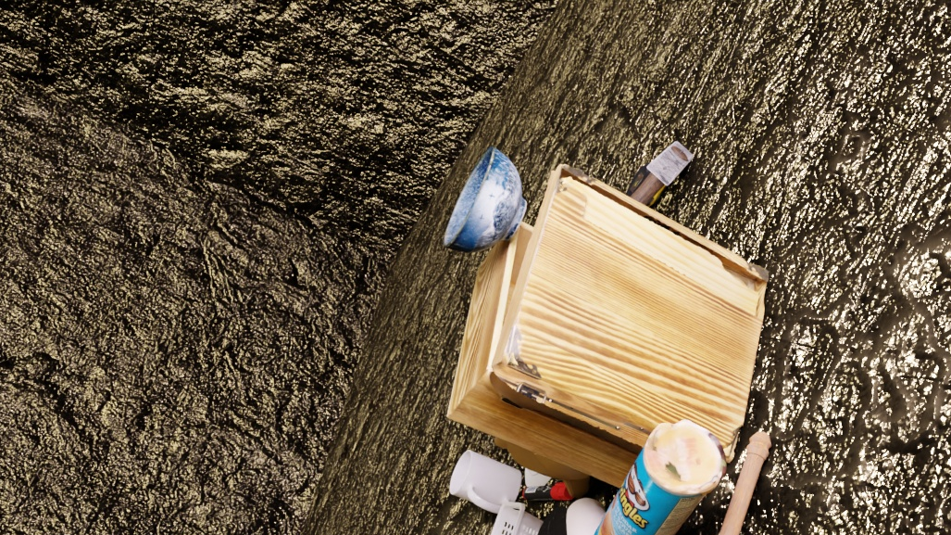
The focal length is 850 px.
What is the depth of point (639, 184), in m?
1.326
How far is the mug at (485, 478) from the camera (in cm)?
133.3
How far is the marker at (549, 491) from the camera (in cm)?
120.8
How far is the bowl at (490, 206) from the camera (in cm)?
89.1
